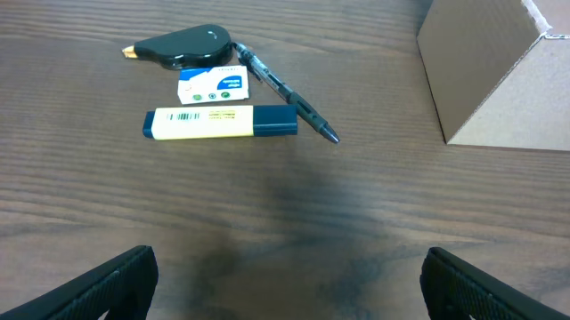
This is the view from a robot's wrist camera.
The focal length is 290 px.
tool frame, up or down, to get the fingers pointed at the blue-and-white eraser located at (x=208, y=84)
To aim directly at the blue-and-white eraser located at (x=208, y=84), the end effector must shift, in its own frame, up.
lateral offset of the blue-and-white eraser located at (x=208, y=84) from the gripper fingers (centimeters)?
Roughly 6.3 cm to the left for the blue-and-white eraser located at (x=208, y=84).
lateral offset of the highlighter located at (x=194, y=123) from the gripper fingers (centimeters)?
Roughly 6.8 cm to the left for the highlighter located at (x=194, y=123).
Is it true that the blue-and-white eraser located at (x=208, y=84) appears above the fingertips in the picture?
Yes.
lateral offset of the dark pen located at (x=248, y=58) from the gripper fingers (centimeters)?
Roughly 3.5 cm to the left for the dark pen located at (x=248, y=58).
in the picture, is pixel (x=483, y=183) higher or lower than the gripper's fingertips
Pixel (x=483, y=183) is higher in the picture.
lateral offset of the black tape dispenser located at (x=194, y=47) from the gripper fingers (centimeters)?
Roughly 8.1 cm to the left for the black tape dispenser located at (x=194, y=47).
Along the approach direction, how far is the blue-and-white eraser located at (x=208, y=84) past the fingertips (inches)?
Estimated 6.5 in.
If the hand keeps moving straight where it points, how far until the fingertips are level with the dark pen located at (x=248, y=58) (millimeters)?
204 mm more.
